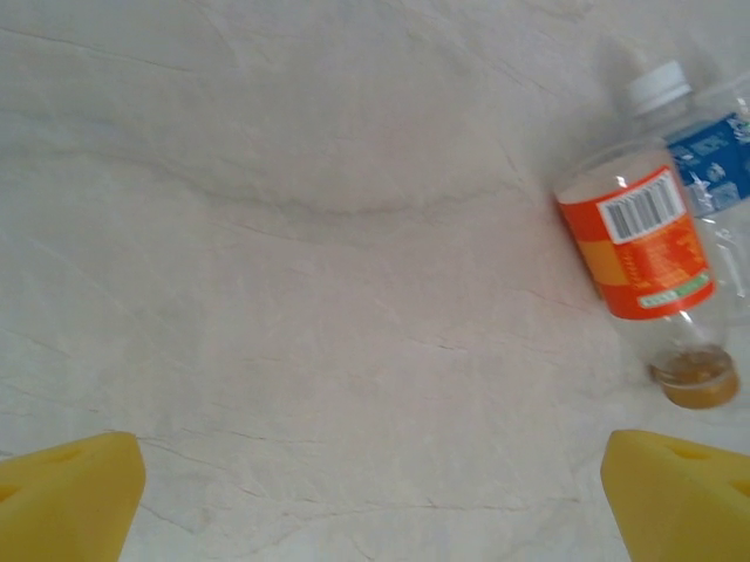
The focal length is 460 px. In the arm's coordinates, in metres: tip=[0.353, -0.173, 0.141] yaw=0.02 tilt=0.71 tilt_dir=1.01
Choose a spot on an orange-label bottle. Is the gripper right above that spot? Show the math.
Orange-label bottle: pixel (639, 240)
Where the gripper would land: (252, 395)
Offset right in the picture ≈ 0.183 m
Offset up in the picture ≈ 0.073 m
Picture right, in the arm's axes = (cos(yaw), sin(yaw)) = (cos(0.02), sin(0.02)) = (1.000, 0.020)
Picture up, in the arm's axes = (-sin(yaw), cos(yaw)) = (-0.020, 1.000)
Move = offset right * picture right + offset up * picture up = 0.183 * (1.000, 0.020) + 0.073 * (-0.020, 1.000) = (0.182, 0.077) m
New position = tip + move = (0.353, -0.173) + (0.182, 0.077) = (0.535, -0.096) m
Length of the move = sqrt(0.182^2 + 0.077^2) = 0.198 m
Lined up (within 0.02 m)? 0.198 >= 0.02, so no
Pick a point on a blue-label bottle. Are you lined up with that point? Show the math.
Blue-label bottle: pixel (715, 151)
Where the gripper would land: (252, 395)
Offset right in the picture ≈ 0.237 m
Offset up in the picture ≈ 0.126 m
Picture right, in the arm's axes = (cos(yaw), sin(yaw)) = (cos(0.02), sin(0.02)) = (1.000, 0.020)
Picture up, in the arm's axes = (-sin(yaw), cos(yaw)) = (-0.020, 1.000)
Move = offset right * picture right + offset up * picture up = 0.237 * (1.000, 0.020) + 0.126 * (-0.020, 1.000) = (0.234, 0.131) m
New position = tip + move = (0.353, -0.173) + (0.234, 0.131) = (0.587, -0.042) m
Length of the move = sqrt(0.234^2 + 0.131^2) = 0.268 m
Lined up (within 0.02 m)? 0.268 >= 0.02, so no
